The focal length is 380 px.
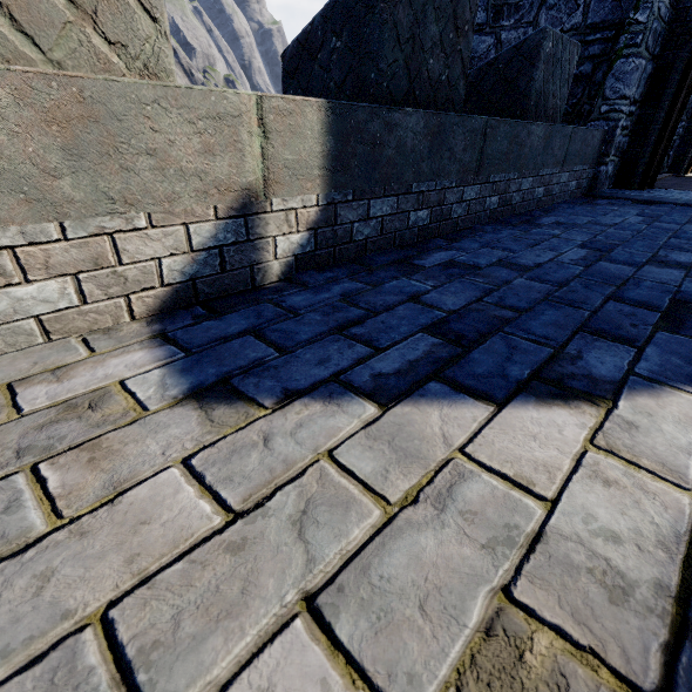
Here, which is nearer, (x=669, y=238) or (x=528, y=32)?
(x=669, y=238)

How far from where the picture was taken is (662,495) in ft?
3.48

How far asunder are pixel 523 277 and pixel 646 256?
4.86 ft

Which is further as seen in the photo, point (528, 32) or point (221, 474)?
point (528, 32)

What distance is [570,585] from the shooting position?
84 centimetres

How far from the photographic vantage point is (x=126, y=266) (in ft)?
6.02

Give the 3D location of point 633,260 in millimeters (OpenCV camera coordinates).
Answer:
(2412, -711, 3250)

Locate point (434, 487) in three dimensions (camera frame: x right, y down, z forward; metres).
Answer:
(0.25, 0.40, 1.07)

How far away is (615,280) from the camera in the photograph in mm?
2779

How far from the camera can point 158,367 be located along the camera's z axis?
154 centimetres

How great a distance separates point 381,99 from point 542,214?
3343mm

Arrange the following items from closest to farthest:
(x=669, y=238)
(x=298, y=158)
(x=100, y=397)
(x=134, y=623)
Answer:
(x=134, y=623)
(x=100, y=397)
(x=298, y=158)
(x=669, y=238)

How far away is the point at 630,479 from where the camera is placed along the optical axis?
3.63 feet

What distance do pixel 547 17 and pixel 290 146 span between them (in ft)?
25.5

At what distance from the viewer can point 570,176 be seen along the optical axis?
20.5 feet

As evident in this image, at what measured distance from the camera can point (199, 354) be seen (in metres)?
1.65

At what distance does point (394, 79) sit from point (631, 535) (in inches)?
133

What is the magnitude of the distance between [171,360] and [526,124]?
4747 mm

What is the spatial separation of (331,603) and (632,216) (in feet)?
21.0

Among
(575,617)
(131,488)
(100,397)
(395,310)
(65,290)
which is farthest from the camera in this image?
(395,310)

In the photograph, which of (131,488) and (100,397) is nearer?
(131,488)

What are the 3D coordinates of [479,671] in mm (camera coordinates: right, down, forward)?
(253, 623, 708)

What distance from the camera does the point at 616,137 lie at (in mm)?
6961
